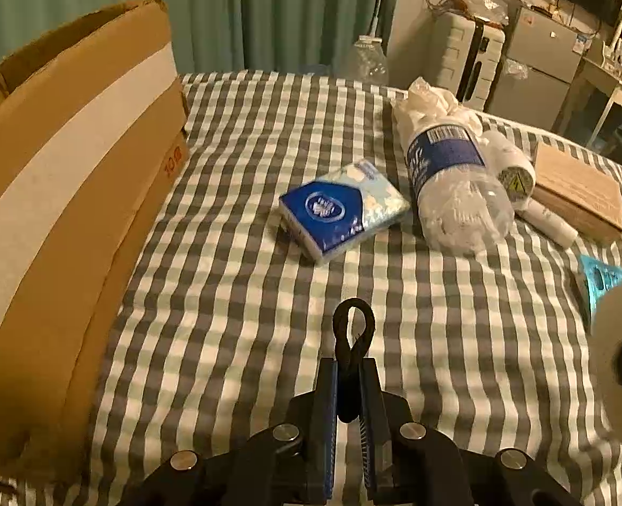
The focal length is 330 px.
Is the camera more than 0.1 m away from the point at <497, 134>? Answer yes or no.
yes
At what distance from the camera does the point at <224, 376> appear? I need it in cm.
15.7 cm, roughly.
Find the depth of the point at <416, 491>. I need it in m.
Looks like 0.059 m.
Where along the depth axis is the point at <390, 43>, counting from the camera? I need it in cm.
Maybe 152.1 cm.
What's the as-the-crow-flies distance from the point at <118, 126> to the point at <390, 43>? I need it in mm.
Around 1835 mm, point to point.
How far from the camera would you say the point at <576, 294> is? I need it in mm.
187 mm or so.
